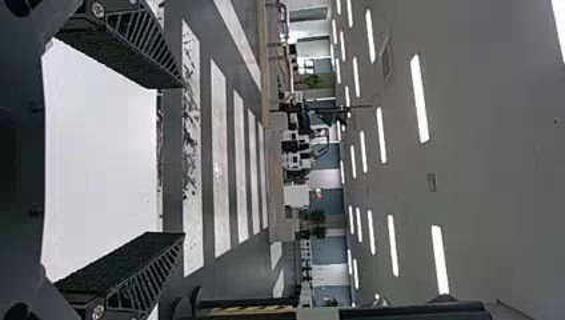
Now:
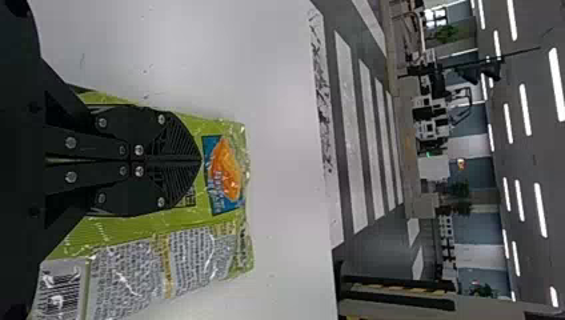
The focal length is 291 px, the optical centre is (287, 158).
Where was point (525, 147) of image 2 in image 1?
[363, 181]
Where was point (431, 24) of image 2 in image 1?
[301, 70]
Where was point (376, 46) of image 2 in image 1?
[252, 80]
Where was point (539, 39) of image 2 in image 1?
[371, 99]
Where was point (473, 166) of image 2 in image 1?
[328, 195]
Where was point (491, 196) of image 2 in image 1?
[340, 221]
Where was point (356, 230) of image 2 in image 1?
[217, 253]
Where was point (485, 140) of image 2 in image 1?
[338, 174]
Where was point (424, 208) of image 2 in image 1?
[286, 232]
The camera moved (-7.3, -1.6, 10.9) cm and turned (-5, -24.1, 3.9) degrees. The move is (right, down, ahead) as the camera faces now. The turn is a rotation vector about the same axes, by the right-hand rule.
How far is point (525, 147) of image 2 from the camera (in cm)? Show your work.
Same point in image 1: (363, 181)
Lens distortion: small
Corrected for the turn = (363, 181) rotated by (5, 24.1, -3.9) degrees = (521, 146)
Shift in x = 521 - 525 = -4 px, too small to triangulate
Depth ≈ 729.5 cm
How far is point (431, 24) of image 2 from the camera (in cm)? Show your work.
Same point in image 1: (301, 70)
Lens distortion: small
Corrected for the turn = (301, 70) rotated by (5, 24.1, -3.9) degrees = (429, 23)
Shift in x = 429 - 431 = -2 px, too small to triangulate
Depth ≈ 1269.4 cm
